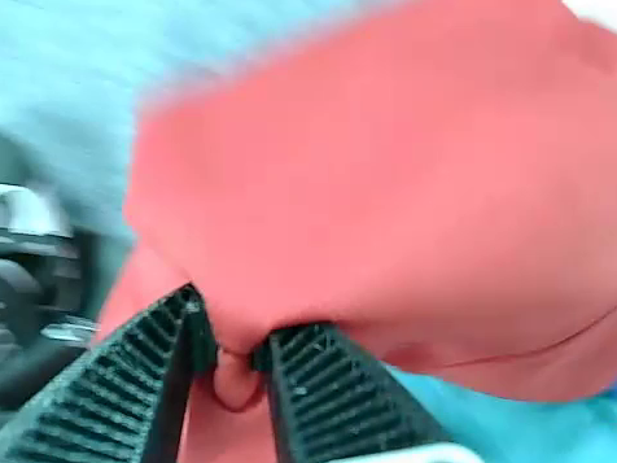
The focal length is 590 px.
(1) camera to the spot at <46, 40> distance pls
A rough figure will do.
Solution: It's about 295 mm away.
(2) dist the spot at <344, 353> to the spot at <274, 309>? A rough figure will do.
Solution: I'd say 19 mm.
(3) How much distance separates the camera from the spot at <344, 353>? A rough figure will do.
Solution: The spot at <344, 353> sits about 106 mm away.
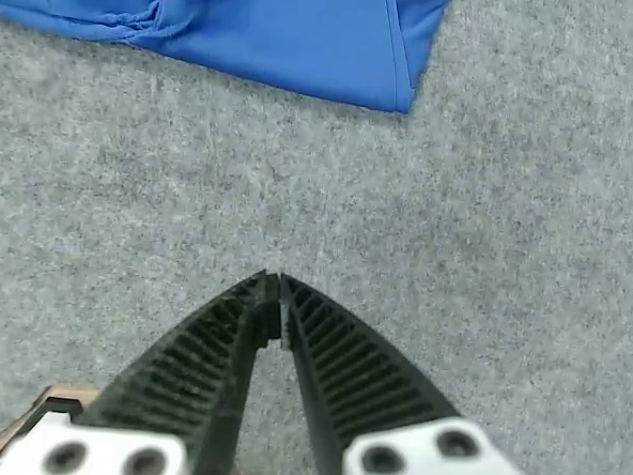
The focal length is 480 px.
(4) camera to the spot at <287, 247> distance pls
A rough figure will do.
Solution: It's about 248 mm away.
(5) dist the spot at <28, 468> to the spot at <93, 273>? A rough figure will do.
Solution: I'd say 172 mm.
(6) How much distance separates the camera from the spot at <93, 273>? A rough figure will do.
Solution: The spot at <93, 273> sits about 229 mm away.
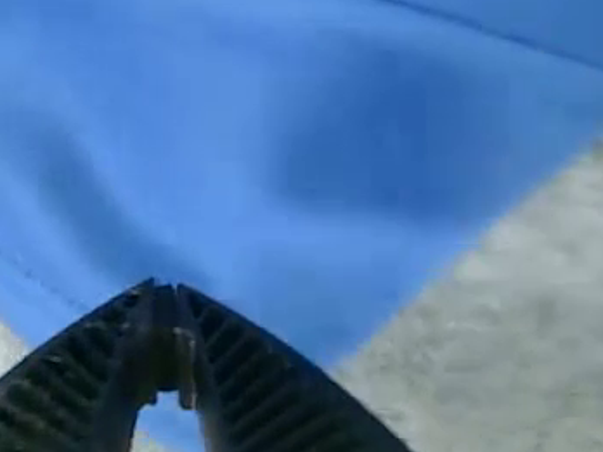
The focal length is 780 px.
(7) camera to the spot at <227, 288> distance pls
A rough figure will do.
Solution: It's about 159 mm away.
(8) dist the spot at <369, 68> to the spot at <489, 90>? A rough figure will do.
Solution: I'd say 18 mm.
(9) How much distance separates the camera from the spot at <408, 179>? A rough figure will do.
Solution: The spot at <408, 179> sits about 137 mm away.
